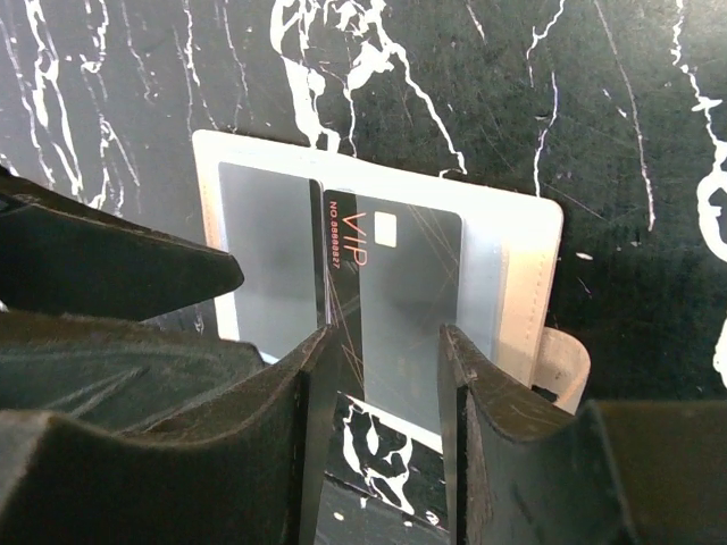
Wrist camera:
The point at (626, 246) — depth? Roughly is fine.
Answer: The camera is 13 cm from the point at (626, 246).
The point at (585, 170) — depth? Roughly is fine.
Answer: The camera is 13 cm from the point at (585, 170).
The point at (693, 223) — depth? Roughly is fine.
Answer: The camera is 11 cm from the point at (693, 223).
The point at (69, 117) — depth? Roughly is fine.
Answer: The camera is 29 cm from the point at (69, 117).
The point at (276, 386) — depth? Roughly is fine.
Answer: The camera is 9 cm from the point at (276, 386).
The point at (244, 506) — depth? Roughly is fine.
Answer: The camera is 7 cm from the point at (244, 506).
